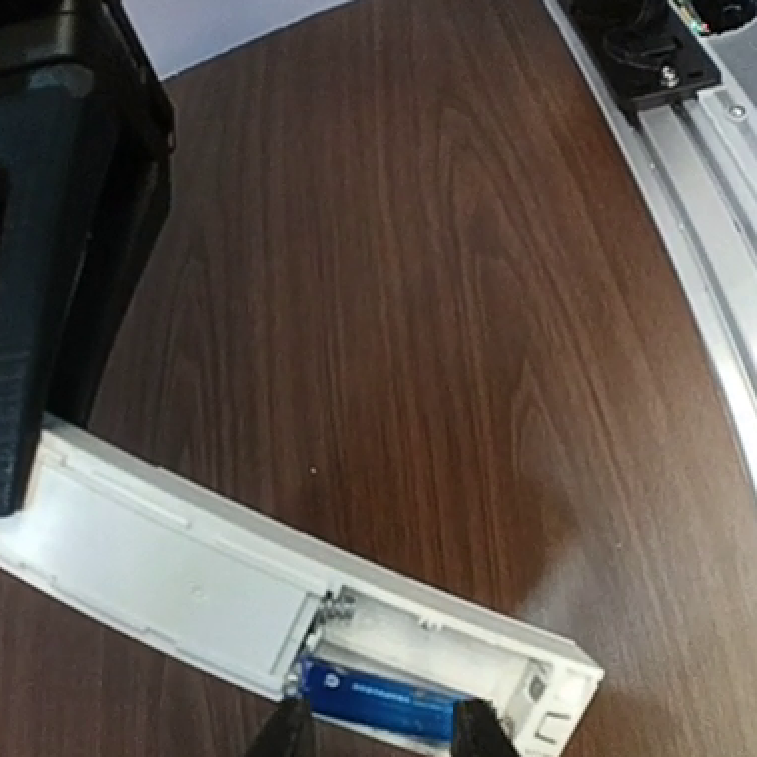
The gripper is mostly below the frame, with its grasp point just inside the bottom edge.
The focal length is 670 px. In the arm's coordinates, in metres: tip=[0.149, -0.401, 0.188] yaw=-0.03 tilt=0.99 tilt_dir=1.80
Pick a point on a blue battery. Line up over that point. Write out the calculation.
Blue battery: at (388, 708)
Where the gripper would land: (428, 728)
Gap right in the image ≈ -0.007 m
Gap up in the image ≈ 0.004 m
Image right, in the arm's axes = (cos(yaw), sin(yaw)) = (cos(-0.03), sin(-0.03)) = (1.000, -0.030)
Image up, in the arm's axes = (-sin(yaw), cos(yaw)) = (0.030, 1.000)
Move = gap right × image right + gap up × image up = -0.007 × (1.000, -0.030) + 0.004 × (0.030, 1.000) = (-0.007, 0.004) m
Goal = tip + move = (0.149, -0.401) + (-0.007, 0.004) = (0.142, -0.397) m
Distance to move = √((-0.007)² + 0.004²) = 0.008 m
Lined up to begin with (within 0.02 m)? 0.008 < 0.02, so yes
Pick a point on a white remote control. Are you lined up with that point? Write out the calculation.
White remote control: at (120, 550)
Where the gripper would land: (428, 728)
Gap right in the image ≈ -0.047 m
Gap up in the image ≈ 0.029 m
Image right, in the arm's axes = (cos(yaw), sin(yaw)) = (cos(-0.03), sin(-0.03)) = (1.000, -0.030)
Image up, in the arm's axes = (-sin(yaw), cos(yaw)) = (0.030, 1.000)
Move = gap right × image right + gap up × image up = -0.047 × (1.000, -0.030) + 0.029 × (0.030, 1.000) = (-0.046, 0.030) m
Goal = tip + move = (0.149, -0.401) + (-0.046, 0.030) = (0.103, -0.371) m
Distance to move = √((-0.046)² + 0.030²) = 0.055 m
Lined up (within 0.02 m)? 0.055 ≥ 0.02, so no
